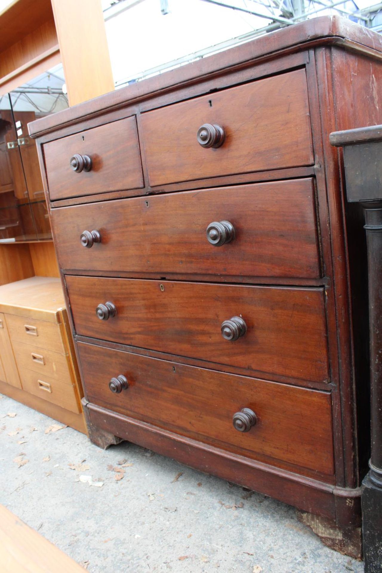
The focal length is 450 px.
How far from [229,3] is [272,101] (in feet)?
17.6

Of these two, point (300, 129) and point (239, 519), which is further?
point (239, 519)

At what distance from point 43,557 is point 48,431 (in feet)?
4.89

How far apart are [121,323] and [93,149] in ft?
1.90

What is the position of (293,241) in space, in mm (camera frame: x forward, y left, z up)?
(1021, -235, 102)

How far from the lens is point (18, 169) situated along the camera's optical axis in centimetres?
260

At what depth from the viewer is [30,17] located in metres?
2.08

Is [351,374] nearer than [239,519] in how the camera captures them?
Yes

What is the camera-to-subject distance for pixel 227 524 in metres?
1.31

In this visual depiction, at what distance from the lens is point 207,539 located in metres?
1.26

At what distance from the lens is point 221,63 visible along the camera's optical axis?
104cm

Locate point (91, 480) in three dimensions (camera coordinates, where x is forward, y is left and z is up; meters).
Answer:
(1.62, 0.36, -0.70)

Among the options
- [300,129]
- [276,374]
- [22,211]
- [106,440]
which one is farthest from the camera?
[22,211]

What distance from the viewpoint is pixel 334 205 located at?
95 centimetres

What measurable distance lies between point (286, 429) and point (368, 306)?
15.4 inches

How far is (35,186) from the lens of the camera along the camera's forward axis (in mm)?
2514

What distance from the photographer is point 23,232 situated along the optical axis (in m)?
2.68

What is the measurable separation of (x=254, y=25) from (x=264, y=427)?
678 cm

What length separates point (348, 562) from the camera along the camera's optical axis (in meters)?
1.12

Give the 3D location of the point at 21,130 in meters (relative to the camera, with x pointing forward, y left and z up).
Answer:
(2.48, 0.94, 0.86)

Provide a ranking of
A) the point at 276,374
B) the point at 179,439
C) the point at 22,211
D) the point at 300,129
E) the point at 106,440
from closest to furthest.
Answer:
the point at 300,129 → the point at 276,374 → the point at 179,439 → the point at 106,440 → the point at 22,211

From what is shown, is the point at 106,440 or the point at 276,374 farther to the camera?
the point at 106,440

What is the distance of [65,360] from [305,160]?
132cm
